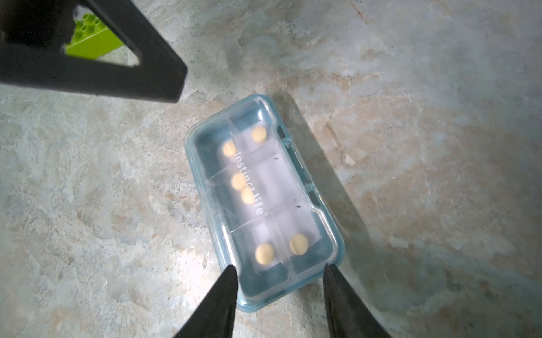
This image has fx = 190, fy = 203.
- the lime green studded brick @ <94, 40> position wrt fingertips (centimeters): left: 19.6, then up: 11.1, then forward: 17.6
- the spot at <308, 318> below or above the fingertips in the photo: below
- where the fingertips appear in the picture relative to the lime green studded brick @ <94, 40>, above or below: below
